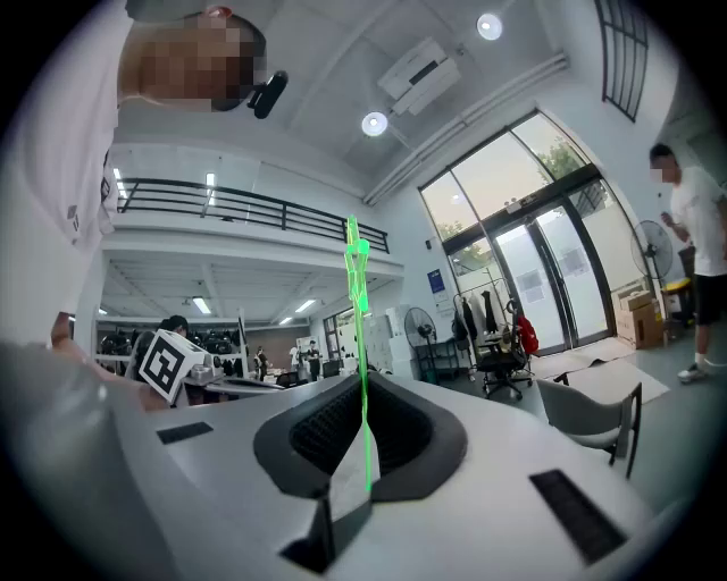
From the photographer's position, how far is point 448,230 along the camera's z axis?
11.411ft

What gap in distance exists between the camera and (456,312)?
120.43 inches

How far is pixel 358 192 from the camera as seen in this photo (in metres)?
4.29

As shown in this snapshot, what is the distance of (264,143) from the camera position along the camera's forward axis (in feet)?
8.72

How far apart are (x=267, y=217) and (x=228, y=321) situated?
1.79 meters

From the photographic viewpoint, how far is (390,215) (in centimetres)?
445.1

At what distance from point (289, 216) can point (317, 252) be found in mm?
927

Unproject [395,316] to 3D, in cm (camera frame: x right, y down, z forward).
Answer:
(65.5, 60.0, 373.1)

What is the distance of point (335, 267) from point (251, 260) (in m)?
1.31

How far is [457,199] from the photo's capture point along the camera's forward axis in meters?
3.33

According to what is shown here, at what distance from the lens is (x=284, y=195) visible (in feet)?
9.70

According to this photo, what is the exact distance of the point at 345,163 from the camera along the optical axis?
400.8 cm

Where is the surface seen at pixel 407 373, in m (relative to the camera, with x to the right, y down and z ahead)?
(0.829, 1.722, 3.219)

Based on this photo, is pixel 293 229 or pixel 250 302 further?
pixel 250 302

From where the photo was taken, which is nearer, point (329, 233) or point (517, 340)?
point (517, 340)

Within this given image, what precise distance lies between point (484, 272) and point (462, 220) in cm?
120.8

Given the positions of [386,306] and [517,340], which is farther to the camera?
[386,306]

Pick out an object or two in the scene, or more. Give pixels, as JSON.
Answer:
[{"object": "green star stick", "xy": [364, 376]}]
